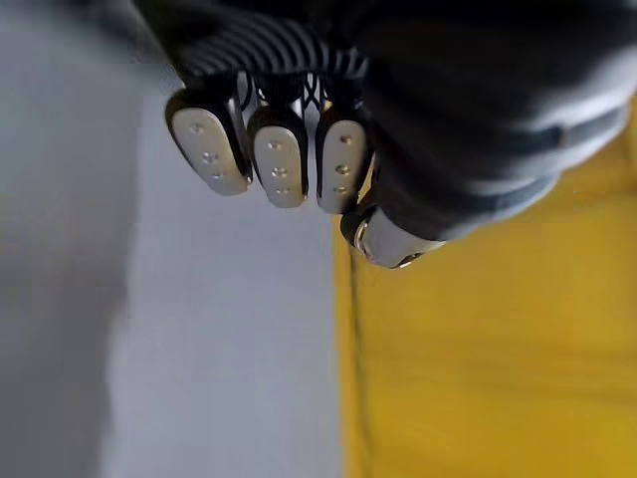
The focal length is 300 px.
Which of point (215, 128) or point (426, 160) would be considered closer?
point (426, 160)

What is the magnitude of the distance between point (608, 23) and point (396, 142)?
3.6 centimetres

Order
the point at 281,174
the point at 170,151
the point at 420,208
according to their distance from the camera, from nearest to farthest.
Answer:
1. the point at 420,208
2. the point at 281,174
3. the point at 170,151

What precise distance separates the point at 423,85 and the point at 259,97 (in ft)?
0.175

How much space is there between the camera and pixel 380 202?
8.5 cm

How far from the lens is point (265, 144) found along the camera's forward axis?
90 millimetres

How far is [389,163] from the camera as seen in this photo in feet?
0.233

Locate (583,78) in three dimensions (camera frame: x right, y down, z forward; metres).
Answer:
(0.037, -0.024, 0.043)

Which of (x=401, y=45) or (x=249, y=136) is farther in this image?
(x=249, y=136)

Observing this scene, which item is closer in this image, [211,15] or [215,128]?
[211,15]

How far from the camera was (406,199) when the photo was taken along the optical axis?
75 millimetres

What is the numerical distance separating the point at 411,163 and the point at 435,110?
12 mm

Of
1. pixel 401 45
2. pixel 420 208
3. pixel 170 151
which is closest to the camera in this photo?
pixel 401 45

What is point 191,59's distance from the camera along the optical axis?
0.231 ft

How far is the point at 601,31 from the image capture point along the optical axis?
0.130 feet

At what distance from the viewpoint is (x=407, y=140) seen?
6.4cm

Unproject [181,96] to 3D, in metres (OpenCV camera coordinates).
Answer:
(-0.040, -0.042, 0.082)

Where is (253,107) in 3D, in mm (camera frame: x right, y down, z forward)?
(-23, -43, 92)

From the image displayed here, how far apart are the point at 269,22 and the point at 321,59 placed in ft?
0.041

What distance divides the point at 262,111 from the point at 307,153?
1.8 centimetres

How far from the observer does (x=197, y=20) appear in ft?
0.201

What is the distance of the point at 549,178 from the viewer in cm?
6.1

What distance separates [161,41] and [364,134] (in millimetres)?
52
